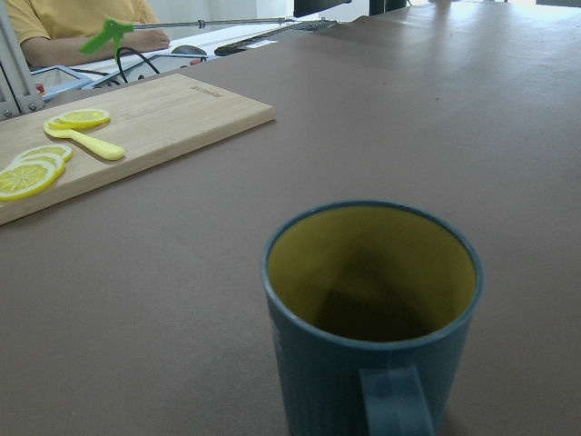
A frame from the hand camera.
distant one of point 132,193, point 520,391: point 132,193
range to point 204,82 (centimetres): 68.4
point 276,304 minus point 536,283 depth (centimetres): -13.5
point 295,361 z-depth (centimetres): 14.9
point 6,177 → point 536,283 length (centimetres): 44.5
